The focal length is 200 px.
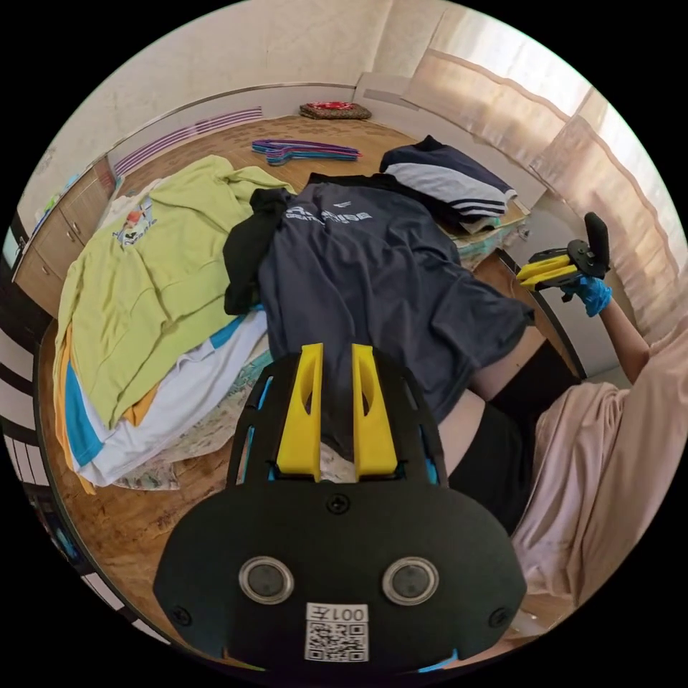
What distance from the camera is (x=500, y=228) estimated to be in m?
0.57

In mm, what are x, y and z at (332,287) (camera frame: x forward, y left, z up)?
(275, 20, 85)

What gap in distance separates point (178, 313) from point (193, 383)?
105mm

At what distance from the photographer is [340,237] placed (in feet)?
1.04

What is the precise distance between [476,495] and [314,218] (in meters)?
0.46

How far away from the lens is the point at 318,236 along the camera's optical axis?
12.07 inches

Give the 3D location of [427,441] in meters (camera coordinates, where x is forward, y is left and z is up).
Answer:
(0.069, -0.031, -0.036)

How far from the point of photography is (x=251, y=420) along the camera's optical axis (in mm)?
74

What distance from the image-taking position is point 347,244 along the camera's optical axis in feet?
1.03

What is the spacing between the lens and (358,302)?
28.7 cm

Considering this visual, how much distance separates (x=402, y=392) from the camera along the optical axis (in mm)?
88

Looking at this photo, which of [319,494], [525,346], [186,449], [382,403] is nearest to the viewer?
[319,494]

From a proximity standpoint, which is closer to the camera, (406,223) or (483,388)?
(483,388)

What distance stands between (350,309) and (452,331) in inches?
6.05

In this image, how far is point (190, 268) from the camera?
0.823ft

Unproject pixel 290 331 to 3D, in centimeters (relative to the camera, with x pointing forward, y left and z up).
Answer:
(24.0, 6.9, 2.1)

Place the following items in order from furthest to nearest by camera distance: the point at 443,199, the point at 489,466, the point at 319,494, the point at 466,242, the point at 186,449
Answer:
the point at 466,242 → the point at 443,199 → the point at 186,449 → the point at 489,466 → the point at 319,494

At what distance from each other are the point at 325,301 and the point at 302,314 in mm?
41

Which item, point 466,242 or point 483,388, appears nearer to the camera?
point 483,388

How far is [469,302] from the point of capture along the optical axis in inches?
11.89

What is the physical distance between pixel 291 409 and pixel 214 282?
28.0cm

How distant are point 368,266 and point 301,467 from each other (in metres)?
0.31

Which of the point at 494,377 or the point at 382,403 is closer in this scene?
the point at 382,403
